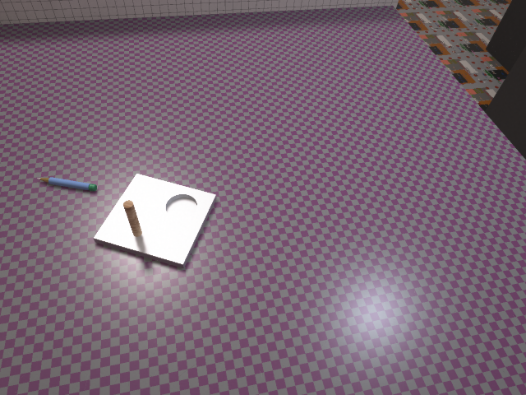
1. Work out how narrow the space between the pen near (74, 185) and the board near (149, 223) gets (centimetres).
~4.3 centimeters.
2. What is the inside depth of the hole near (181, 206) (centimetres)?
~0.9 centimeters.
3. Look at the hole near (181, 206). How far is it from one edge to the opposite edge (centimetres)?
~4.4 centimeters.
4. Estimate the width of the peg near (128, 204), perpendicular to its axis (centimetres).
~1.2 centimeters.
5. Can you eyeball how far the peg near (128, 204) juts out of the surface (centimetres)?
~6.2 centimeters.
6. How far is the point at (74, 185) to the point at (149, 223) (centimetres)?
~13.3 centimeters.
